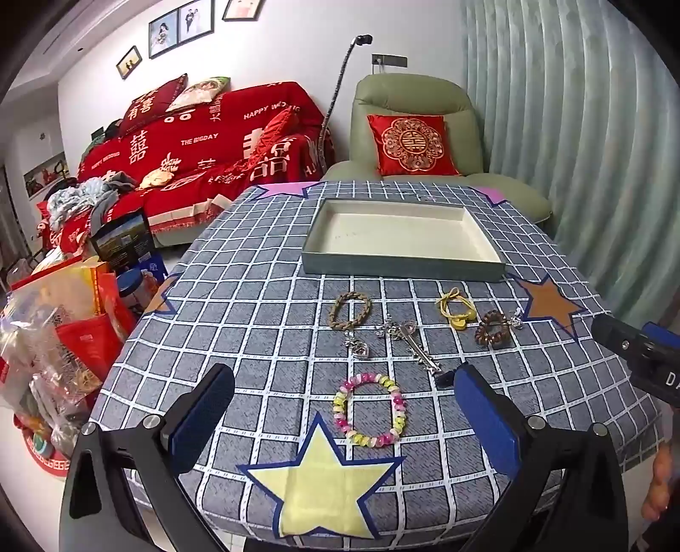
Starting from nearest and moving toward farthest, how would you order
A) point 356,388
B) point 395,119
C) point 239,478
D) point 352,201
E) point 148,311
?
point 239,478, point 356,388, point 148,311, point 352,201, point 395,119

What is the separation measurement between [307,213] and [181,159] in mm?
1614

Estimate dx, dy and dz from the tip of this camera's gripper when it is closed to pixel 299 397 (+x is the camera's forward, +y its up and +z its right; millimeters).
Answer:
(95, -63, -40)

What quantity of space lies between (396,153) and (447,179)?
0.275 metres

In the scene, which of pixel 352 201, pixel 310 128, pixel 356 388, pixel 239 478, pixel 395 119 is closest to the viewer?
pixel 239 478

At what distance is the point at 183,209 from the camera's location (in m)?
1.122

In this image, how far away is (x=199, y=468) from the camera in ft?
0.531

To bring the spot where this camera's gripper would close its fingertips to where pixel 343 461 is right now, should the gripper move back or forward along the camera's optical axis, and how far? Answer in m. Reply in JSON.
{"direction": "forward", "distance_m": 0.048}

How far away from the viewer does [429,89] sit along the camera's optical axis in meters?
1.130

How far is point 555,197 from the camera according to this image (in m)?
0.788

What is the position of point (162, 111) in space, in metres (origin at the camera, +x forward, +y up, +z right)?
(1.245, 1.336, -1.344)

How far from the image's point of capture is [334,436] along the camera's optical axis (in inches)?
7.72

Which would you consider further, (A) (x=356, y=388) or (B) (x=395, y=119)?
(B) (x=395, y=119)

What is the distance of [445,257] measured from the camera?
1.280 feet

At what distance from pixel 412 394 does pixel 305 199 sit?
0.513 metres

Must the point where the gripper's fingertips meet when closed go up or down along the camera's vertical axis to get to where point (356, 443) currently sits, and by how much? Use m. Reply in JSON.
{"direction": "down", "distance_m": 0.090}

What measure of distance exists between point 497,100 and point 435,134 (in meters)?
0.512

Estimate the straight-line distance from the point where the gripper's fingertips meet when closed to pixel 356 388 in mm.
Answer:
117

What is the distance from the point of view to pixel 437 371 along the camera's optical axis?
238 mm

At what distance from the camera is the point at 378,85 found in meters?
1.155

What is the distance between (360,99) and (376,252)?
1320 mm

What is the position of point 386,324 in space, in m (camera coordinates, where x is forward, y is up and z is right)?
(0.290, -0.037, 0.048)

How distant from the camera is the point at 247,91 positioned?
1.313 meters

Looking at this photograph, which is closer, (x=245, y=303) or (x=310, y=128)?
(x=245, y=303)

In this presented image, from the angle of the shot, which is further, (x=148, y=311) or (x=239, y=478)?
(x=148, y=311)

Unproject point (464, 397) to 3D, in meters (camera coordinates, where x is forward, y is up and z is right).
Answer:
(0.092, -0.043, 0.049)

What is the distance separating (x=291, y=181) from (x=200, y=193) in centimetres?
48.1
